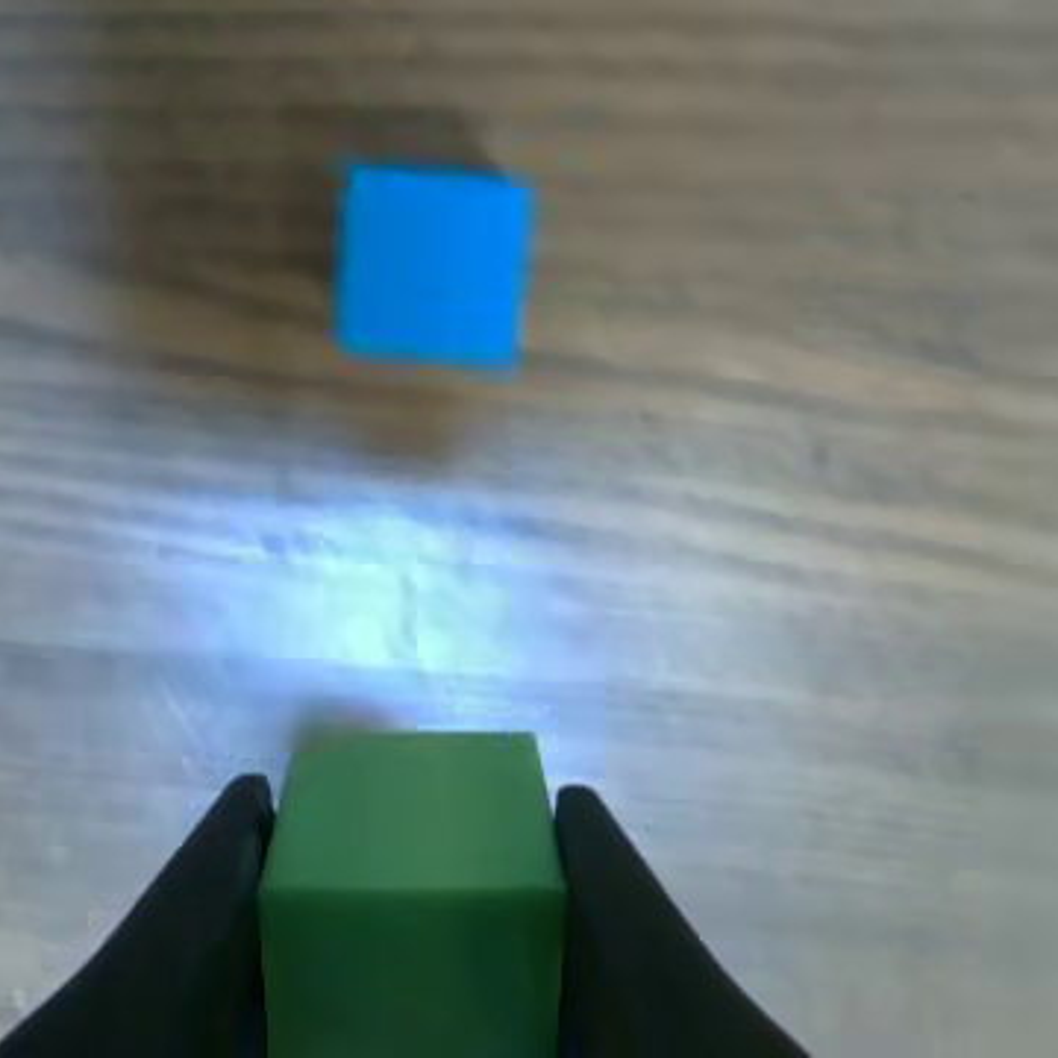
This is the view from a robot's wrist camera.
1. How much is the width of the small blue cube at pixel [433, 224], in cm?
2.6 cm
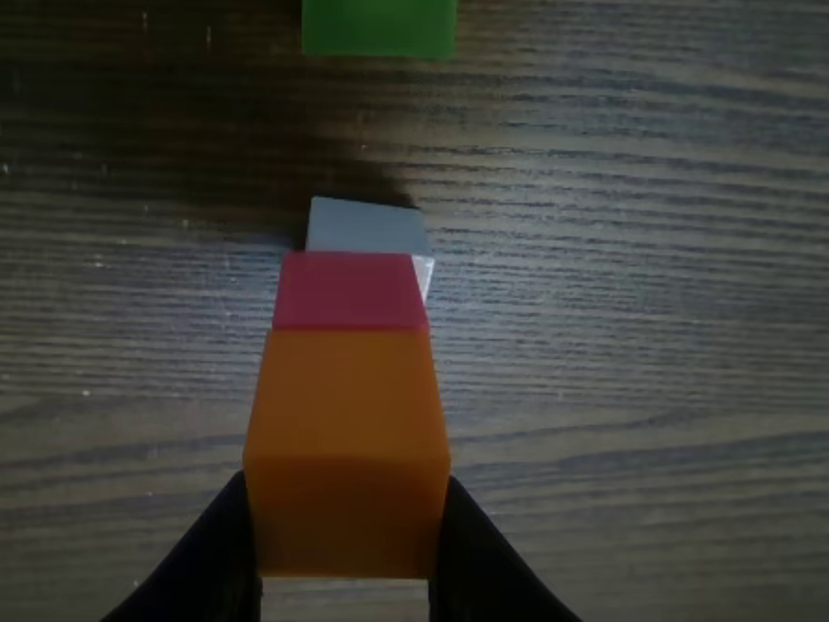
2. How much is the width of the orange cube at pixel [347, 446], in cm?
2.7 cm
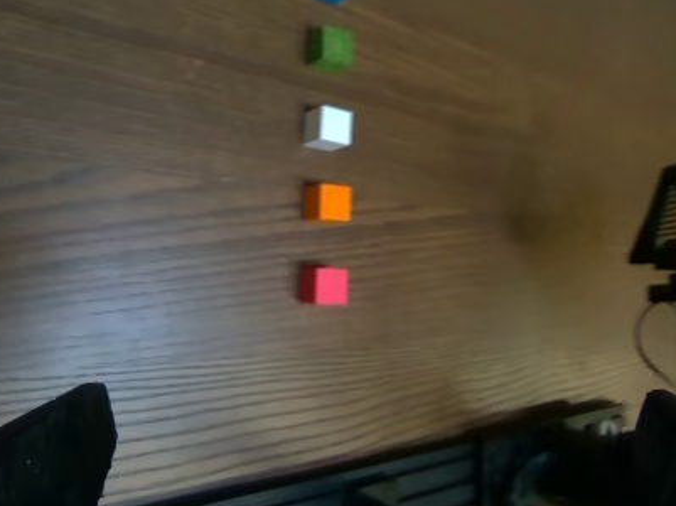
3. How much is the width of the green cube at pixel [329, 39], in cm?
3.4 cm
